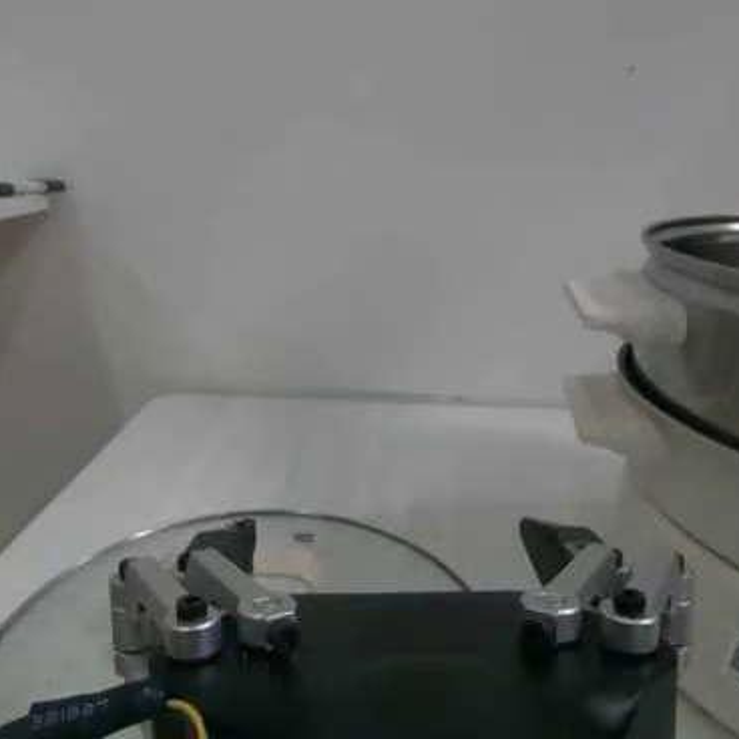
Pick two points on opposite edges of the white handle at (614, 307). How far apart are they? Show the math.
Physical span ~ 4.8 cm
Edge pixels: (573, 307), (681, 307)
Span in pixels = 681 - 573 = 108 px
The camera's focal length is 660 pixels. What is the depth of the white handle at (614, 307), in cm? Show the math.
Depth = focal length * physical span / span in pixels = 660 * 4.8 / 108 = 29.3 cm
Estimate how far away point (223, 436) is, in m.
0.62
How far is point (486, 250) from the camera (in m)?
0.65
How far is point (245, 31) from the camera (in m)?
0.60
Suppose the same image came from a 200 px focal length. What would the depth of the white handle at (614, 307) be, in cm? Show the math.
Depth = focal length * physical span / span in pixels = 200 * 4.8 / 108 = 8.9 cm
